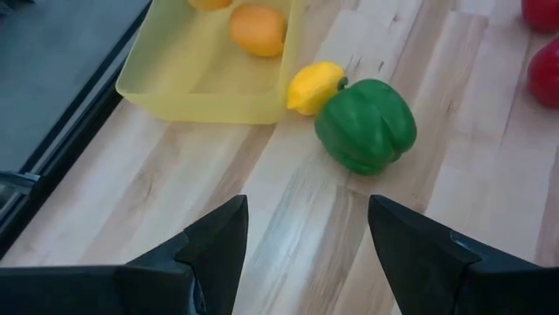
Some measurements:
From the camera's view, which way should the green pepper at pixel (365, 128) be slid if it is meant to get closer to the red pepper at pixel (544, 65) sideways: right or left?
Right

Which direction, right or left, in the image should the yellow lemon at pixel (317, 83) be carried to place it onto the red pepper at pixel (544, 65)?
Right

